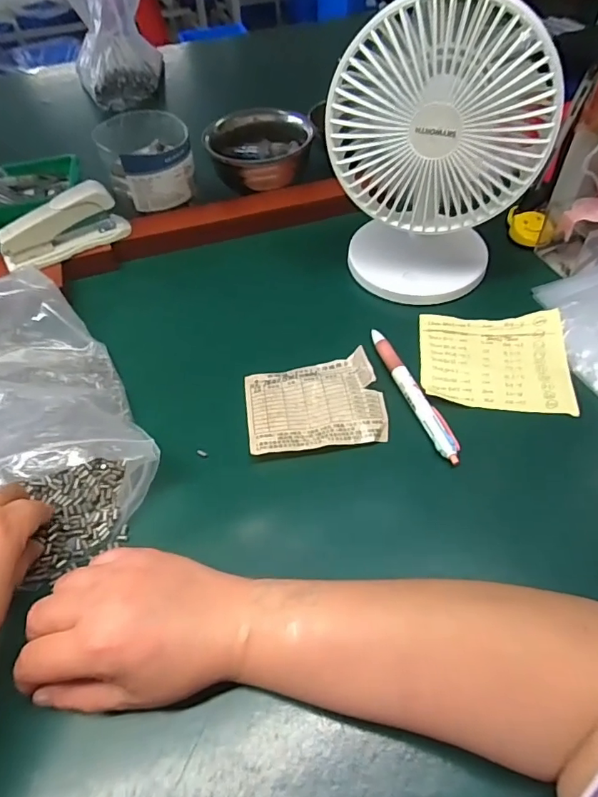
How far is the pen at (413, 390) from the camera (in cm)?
40.2
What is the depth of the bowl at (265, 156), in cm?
58.6
